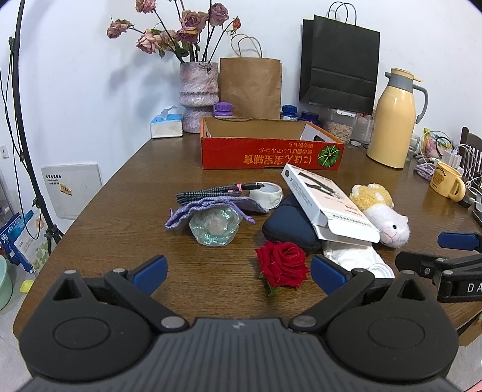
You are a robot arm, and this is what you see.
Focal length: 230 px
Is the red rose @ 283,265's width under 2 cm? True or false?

false

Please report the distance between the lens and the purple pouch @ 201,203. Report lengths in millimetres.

roughly 236 mm

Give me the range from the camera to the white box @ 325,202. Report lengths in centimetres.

roughly 25.9 cm

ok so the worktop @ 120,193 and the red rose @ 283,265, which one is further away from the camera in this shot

the worktop

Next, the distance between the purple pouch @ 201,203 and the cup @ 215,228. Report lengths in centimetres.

roughly 3.9 cm

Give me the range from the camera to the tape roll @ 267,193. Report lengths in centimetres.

roughly 32.9 cm

